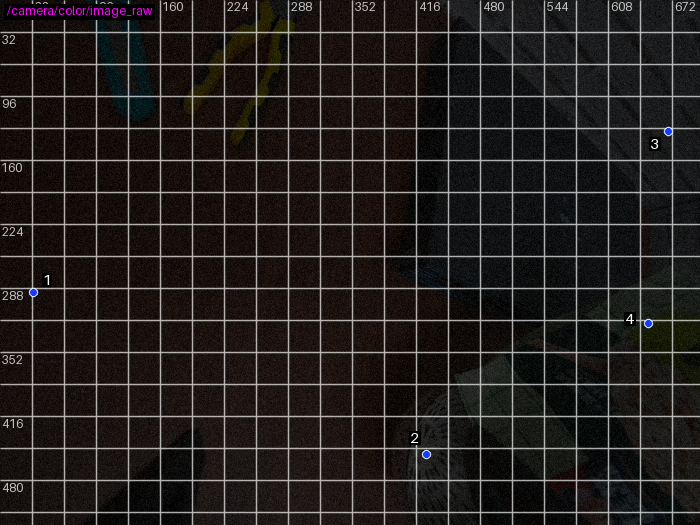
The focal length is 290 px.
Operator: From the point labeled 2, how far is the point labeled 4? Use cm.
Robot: 17.2 centimetres.
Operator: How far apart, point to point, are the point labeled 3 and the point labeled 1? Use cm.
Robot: 85.5 centimetres.
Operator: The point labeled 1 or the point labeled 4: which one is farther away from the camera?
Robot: The point labeled 4.
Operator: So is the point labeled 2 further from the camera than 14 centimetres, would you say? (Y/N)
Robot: Y.
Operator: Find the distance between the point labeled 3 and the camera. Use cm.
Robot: 54.0 centimetres.
